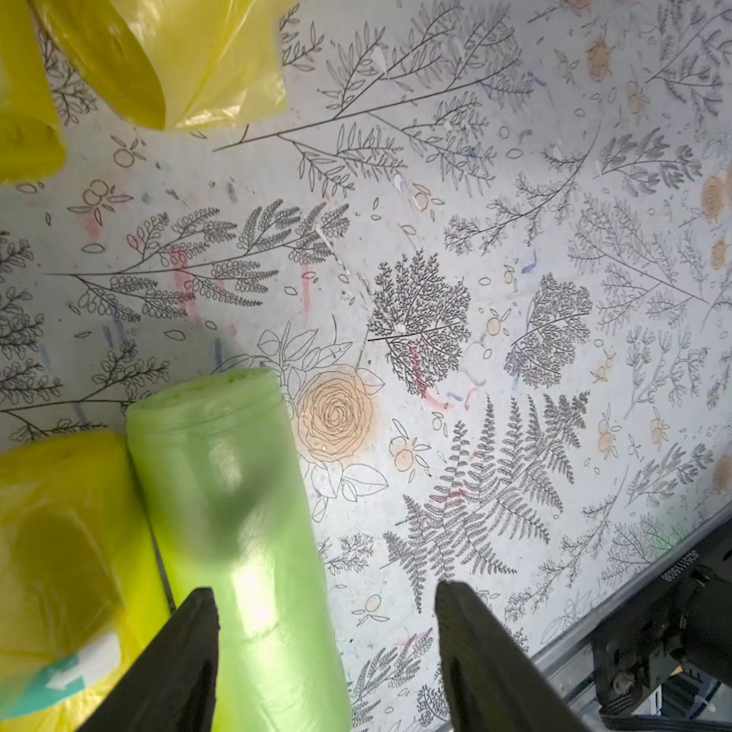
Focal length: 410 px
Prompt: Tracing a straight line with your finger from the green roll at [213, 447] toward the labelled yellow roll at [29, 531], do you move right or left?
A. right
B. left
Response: B

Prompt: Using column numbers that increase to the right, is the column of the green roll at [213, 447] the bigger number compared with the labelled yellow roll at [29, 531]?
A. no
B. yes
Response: B

